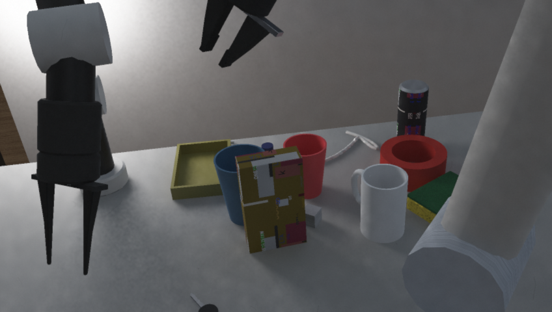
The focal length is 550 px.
### The cup at pixel 310,161 is how far from the camera in meters? Reply in plain English.
0.902 m.

### quick check: the box at pixel 272,198 or the can at pixel 412,108 closer to cam? Reply in plain English.
Going with the box.

### which one closer to camera, the block at pixel 312,215 or the point at 296,19? Reply in plain English.
The block at pixel 312,215 is nearer the lens.

### how far between the can at pixel 412,108 and the box at pixel 272,198
Use meters. Reply in plain English.
They're about 0.355 m apart.

### How far from the camera would you say the point at 406,77 is in meters? Reply in plain English.
It's about 1.460 m away.

### How far into the scene is the point at 1,77, counting from the camera in meters? Reply in plain English.
Somewhere near 1.341 m.

### Compare the depth of the point at 85,10 and the point at 203,272; which is closer to the camera? Reply in plain English.
The point at 85,10, it seems.

